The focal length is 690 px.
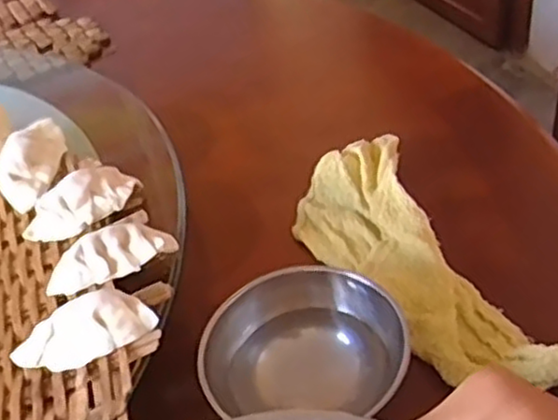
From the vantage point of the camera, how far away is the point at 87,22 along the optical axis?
0.821m

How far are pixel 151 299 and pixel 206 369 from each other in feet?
0.170

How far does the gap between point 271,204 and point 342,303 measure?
0.515 feet

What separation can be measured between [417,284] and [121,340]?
0.186 meters

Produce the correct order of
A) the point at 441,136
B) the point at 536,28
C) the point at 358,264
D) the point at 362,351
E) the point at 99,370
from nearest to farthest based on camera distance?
1. the point at 99,370
2. the point at 362,351
3. the point at 358,264
4. the point at 441,136
5. the point at 536,28

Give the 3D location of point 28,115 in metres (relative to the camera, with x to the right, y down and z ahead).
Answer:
(-0.219, -0.083, 0.617)

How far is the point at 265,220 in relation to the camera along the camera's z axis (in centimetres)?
53.3

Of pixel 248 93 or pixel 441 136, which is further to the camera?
pixel 248 93

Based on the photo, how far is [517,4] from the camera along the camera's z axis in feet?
6.576

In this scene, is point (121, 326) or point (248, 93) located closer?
point (121, 326)

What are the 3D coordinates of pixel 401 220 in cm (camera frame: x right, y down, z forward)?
(8.6, 0.7, 47.9)

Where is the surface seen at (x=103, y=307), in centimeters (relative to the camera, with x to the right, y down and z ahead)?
(-9.2, 5.1, 37.0)

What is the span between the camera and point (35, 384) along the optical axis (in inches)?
14.26

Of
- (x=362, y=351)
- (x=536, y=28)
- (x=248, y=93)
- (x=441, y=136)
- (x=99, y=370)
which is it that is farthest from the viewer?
(x=536, y=28)

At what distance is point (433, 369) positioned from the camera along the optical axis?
0.407 m

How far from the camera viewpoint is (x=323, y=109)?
62.5cm

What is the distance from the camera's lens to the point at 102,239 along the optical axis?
1.398 ft

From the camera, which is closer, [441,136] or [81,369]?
[81,369]

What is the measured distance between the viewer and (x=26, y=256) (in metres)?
0.456

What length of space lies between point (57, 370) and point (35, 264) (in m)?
0.103

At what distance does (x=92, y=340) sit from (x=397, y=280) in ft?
0.630

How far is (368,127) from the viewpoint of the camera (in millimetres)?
581

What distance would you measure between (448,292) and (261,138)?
0.250 metres
